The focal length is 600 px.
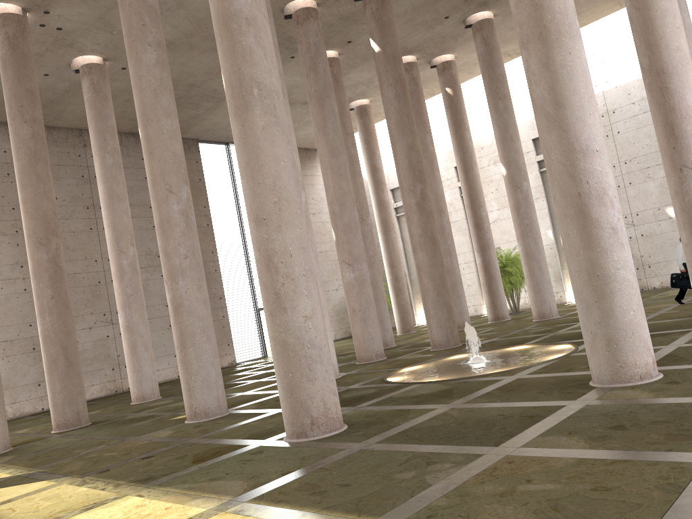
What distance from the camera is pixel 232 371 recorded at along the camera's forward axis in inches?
915

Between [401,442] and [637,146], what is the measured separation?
21.0 metres

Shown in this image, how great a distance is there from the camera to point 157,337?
24.4 meters

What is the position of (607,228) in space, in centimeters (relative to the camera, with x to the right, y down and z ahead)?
(330, -39, 758)

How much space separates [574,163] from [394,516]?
17.0 ft

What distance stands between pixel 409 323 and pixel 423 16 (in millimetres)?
12405

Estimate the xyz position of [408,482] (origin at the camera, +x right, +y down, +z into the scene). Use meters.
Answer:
(0.55, 1.95, 5.25)

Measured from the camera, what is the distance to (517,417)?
271 inches

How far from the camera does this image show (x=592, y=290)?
7637 mm

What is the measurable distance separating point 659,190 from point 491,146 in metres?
7.59

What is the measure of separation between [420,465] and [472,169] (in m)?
18.6

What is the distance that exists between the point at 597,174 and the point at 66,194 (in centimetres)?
2066

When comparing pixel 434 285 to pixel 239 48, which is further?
pixel 434 285

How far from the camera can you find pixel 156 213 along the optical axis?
11.7m

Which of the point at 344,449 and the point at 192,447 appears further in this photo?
the point at 192,447

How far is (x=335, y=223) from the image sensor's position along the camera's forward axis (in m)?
16.9

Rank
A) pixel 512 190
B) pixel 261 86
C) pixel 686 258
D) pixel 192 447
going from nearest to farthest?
pixel 261 86 < pixel 192 447 < pixel 686 258 < pixel 512 190

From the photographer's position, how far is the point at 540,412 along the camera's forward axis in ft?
22.6

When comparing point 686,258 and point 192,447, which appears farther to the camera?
point 686,258

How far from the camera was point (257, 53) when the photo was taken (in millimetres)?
8259

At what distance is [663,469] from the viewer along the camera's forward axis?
4408 millimetres

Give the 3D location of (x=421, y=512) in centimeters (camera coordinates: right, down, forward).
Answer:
(56, 189, 446)

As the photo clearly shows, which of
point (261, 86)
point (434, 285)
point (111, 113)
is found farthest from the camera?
point (111, 113)
